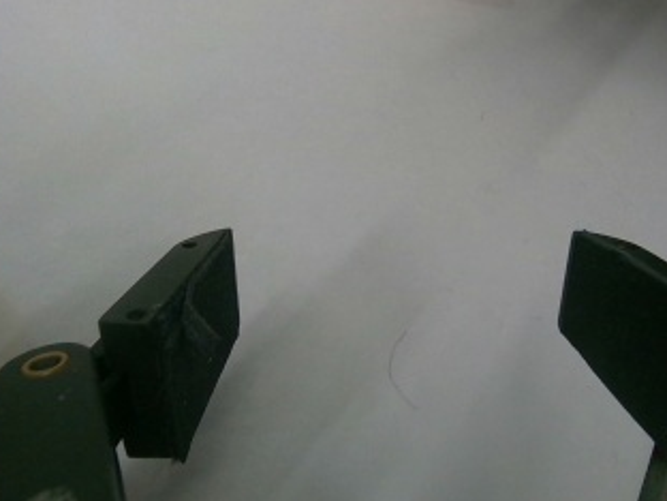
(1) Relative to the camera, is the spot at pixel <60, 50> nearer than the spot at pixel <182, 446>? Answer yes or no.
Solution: no
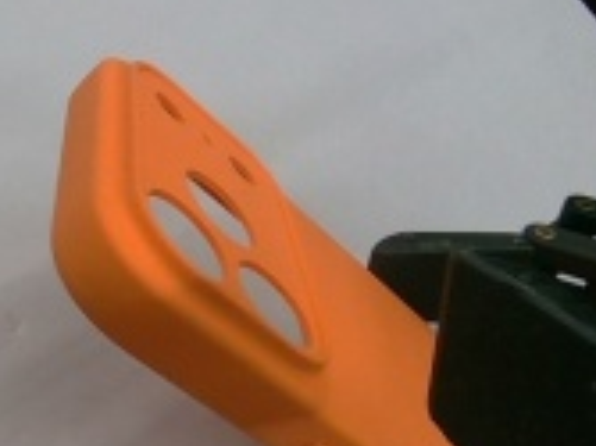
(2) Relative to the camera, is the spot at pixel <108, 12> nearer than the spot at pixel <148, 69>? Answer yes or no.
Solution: no
